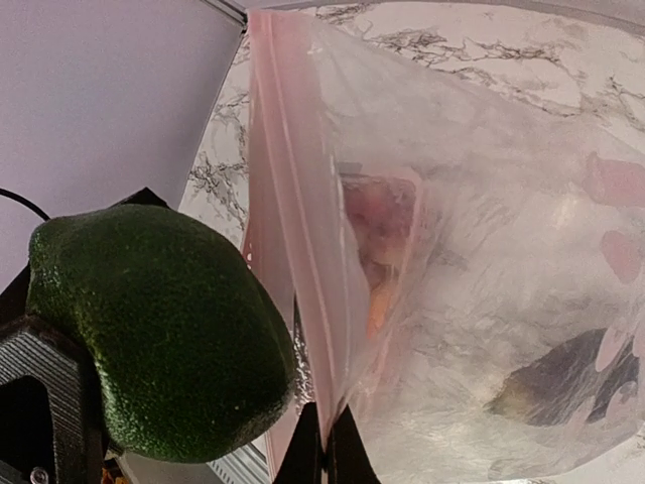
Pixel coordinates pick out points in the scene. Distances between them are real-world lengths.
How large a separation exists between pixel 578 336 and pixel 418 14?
430 mm

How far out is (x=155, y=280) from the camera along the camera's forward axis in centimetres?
6.7

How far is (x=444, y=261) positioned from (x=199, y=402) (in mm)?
321

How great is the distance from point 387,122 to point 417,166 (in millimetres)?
66

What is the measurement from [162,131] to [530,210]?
0.671m

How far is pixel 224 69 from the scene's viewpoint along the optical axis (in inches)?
27.75

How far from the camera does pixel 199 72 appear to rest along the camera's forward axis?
666mm

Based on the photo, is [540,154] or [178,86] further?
[178,86]

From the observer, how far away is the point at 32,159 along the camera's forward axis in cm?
48.1

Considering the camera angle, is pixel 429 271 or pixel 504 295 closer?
pixel 504 295

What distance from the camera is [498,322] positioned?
303 millimetres

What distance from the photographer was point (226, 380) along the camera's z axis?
0.229ft

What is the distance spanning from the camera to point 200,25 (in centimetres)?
62.3

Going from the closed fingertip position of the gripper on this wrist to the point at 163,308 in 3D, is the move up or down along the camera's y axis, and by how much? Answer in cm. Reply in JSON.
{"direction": "up", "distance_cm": 3.8}

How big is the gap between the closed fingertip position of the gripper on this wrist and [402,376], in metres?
0.275

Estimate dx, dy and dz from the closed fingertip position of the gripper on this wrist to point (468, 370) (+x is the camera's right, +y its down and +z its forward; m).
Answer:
(0.156, 0.082, 0.220)

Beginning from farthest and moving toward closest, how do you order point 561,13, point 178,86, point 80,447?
point 178,86
point 561,13
point 80,447

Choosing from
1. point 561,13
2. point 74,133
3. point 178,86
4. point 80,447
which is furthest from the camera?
point 178,86

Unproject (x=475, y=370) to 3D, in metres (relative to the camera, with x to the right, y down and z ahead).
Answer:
(0.163, 0.133, 0.310)

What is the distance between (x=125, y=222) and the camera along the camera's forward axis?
0.074 metres

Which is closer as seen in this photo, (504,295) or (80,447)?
(80,447)

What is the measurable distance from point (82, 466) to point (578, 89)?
44.7cm

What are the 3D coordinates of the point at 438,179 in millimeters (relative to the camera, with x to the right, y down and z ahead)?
(132, -63, 350)

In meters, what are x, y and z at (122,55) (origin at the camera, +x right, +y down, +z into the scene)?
(-0.369, -0.352, 0.537)

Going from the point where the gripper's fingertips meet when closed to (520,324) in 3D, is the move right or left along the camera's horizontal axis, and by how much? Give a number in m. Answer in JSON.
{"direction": "right", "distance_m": 0.198}

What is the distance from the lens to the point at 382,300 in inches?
12.97

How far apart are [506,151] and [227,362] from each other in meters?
0.347
